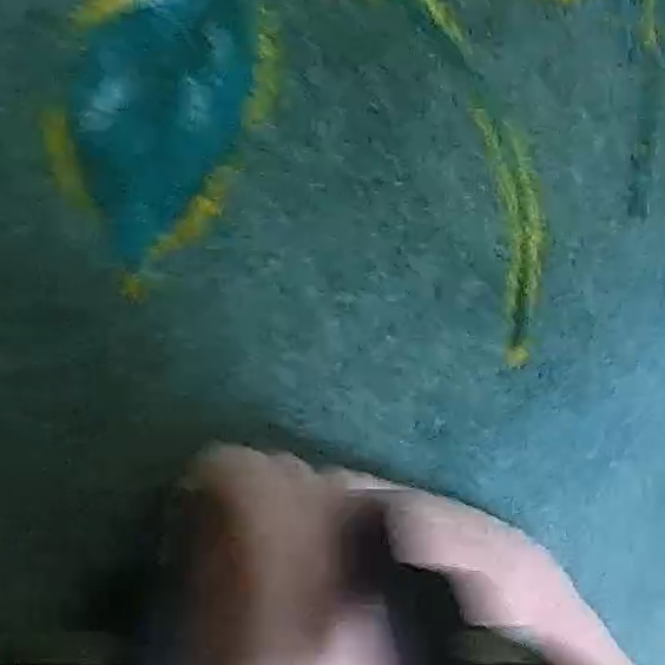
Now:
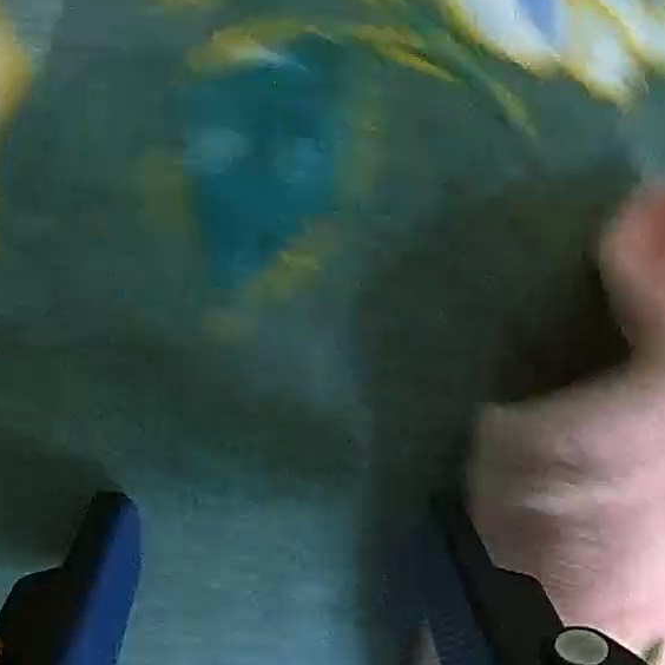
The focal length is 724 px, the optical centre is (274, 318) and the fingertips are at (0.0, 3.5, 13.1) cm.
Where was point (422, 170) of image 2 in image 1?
[336, 93]
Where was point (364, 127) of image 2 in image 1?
[267, 57]
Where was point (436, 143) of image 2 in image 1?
[351, 63]
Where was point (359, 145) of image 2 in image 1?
[261, 76]
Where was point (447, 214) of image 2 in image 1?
[367, 136]
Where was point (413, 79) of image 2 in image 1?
out of view
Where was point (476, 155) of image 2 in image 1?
[397, 70]
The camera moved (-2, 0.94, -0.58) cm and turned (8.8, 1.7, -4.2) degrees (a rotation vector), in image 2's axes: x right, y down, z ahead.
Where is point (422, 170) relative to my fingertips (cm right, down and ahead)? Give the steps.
Match in image 1: (336, 93)
Lens distortion: small
Without the rotation = (336, 93) rotated by (-8.8, -1.7, 4.2) degrees = (324, 215)
Shift in x = 324 − 422 = -98 px
Pixels from centre = 324 − 274 = 50 px
Depth = (focal length × move right − pixels from centre × move ahead) ÷ shift = (724 × (-2) − 50 × (-0.58)) ÷ (-98) = (-1448 − (-29)) ÷ (-98) = -1419 ÷ (-98) = 14.5 cm
Right of the camera ≈ 3.1 cm
Down from the camera ≈ -3.1 cm
Offset = (right, down, depth) − fingertips = (3.1, -3.1, 14.5) − (0.0, 3.5, 13.1) = (3.1, -6.6, 1.4) cm
Would closing now pinch that exact spot? no
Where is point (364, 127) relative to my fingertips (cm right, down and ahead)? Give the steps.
Match in image 1: (267, 57)
Lens distortion: small
Without the rotation = (267, 57) rotated by (-8.8, -1.7, 4.2) degrees = (261, 176)
Shift in x = 261 − 364 = -103 px
Pixels from centre = 261 − 274 = -13 px
Depth = (focal length × move right − pixels from centre × move ahead) ÷ shift = (724 × (-2) − (-13) × (-0.58)) ÷ (-103) = (-1448 − 7.54) ÷ (-103) = -1455.54 ÷ (-103) = 14.1 cm
Right of the camera ≈ 1.8 cm
Down from the camera ≈ -3.9 cm
Offset = (right, down, depth) − fingertips = (1.8, -3.9, 14.1) − (0.0, 3.5, 13.1) = (1.8, -7.4, 1.0) cm
Would closing now pinch that exact spot? no
